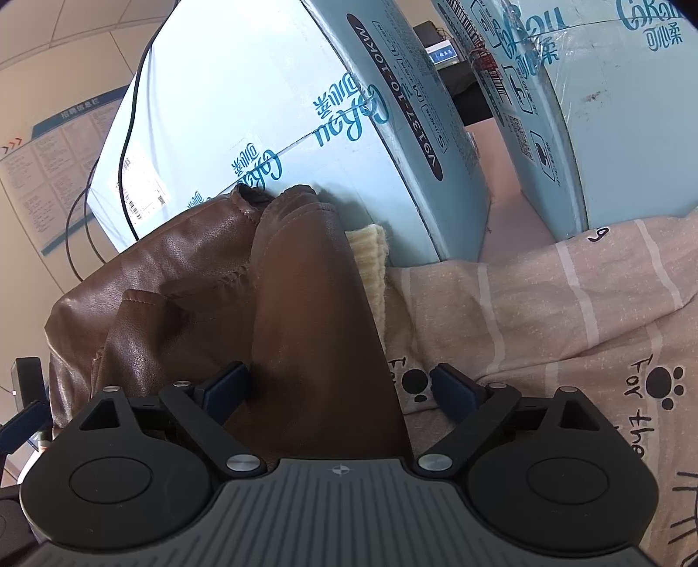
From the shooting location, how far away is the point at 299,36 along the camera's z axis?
13.2 centimetres

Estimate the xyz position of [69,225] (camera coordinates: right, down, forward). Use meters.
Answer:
(-1.535, -0.373, 1.364)

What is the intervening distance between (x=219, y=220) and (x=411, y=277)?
0.121m

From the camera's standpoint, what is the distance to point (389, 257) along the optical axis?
19.9 cm

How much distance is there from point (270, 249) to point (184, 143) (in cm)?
14.9

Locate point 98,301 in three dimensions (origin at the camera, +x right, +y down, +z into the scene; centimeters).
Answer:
(-17.6, 0.8, 19.3)

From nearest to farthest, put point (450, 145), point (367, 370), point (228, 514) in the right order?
point (228, 514)
point (367, 370)
point (450, 145)

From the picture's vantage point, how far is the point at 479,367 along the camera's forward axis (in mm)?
132

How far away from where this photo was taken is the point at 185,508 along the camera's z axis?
0.042 metres

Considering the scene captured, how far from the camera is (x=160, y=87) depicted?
0.632 feet

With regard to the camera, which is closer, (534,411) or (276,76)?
(534,411)

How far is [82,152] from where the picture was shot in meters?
1.421

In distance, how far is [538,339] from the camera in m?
0.122

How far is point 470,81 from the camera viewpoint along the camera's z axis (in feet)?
2.364

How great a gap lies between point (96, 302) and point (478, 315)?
0.822ft

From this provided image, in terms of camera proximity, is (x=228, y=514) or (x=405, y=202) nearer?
(x=228, y=514)

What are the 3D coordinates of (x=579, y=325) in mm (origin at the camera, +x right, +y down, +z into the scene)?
(103, 15, 111)

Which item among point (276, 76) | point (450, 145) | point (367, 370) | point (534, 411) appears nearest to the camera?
point (534, 411)

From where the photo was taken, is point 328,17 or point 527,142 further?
point 527,142

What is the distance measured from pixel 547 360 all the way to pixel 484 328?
36 millimetres

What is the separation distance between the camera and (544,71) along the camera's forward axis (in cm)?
9.5

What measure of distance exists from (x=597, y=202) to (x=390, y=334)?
0.132m

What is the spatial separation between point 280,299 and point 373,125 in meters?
0.100
